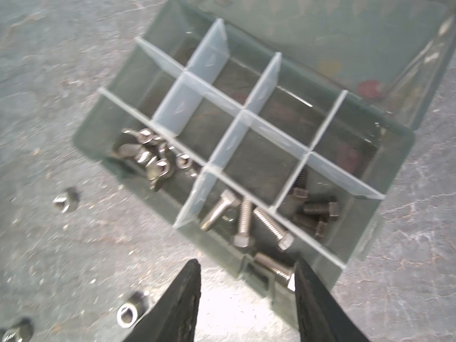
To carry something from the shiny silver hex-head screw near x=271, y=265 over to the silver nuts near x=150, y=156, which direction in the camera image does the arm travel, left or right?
Left

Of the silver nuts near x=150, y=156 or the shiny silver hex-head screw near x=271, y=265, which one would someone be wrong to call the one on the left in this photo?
The shiny silver hex-head screw

